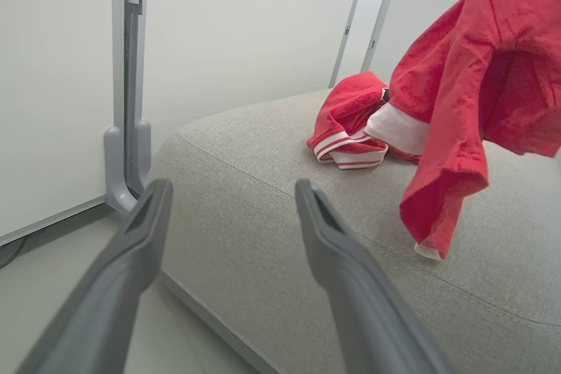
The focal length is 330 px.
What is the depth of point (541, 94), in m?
0.20
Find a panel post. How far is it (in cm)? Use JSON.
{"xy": [128, 136], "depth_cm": 74.1}
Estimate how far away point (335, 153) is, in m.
0.39
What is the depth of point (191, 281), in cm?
47.4
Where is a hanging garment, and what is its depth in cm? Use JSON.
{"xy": [493, 68], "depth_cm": 22.6}
